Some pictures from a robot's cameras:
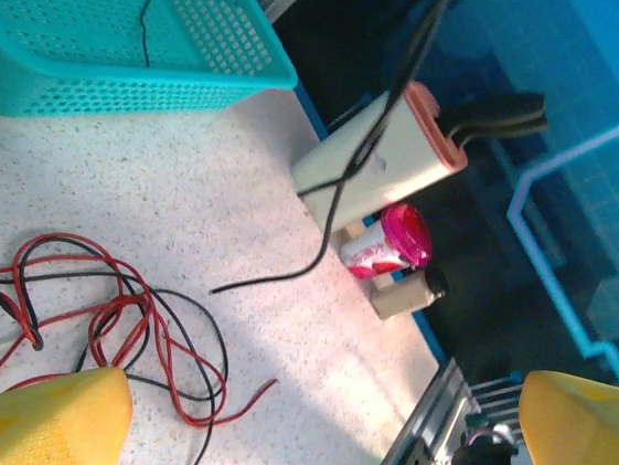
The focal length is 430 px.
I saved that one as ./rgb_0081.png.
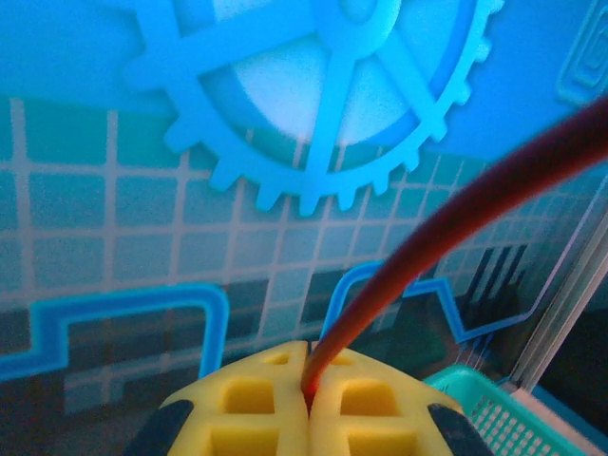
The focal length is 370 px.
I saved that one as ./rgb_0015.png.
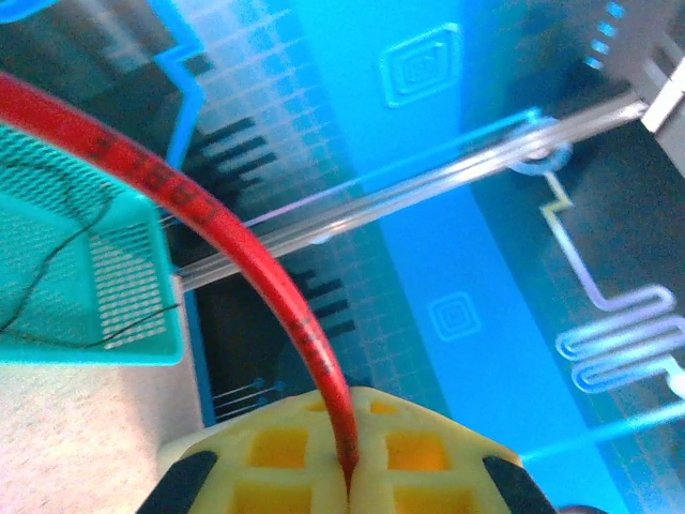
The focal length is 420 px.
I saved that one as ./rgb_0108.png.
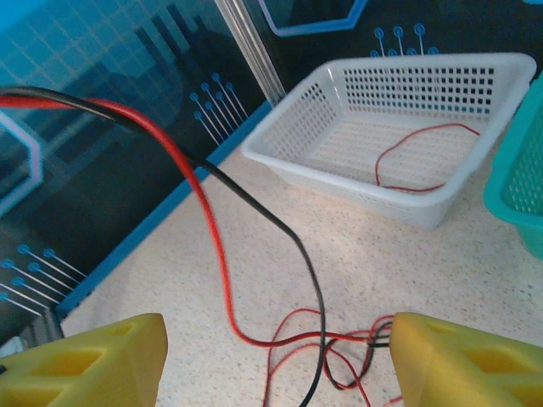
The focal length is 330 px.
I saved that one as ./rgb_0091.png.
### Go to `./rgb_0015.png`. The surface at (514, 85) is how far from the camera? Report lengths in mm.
342

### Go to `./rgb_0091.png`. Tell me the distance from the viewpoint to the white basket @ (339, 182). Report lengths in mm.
398

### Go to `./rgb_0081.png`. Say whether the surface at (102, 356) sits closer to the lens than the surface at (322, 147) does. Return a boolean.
true

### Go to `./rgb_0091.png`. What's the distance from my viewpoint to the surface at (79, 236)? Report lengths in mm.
686

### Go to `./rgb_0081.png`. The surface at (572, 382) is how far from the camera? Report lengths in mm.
81

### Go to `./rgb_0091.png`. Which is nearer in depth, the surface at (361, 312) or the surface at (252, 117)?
surface at (361, 312)

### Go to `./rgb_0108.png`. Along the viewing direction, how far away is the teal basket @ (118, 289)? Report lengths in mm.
567

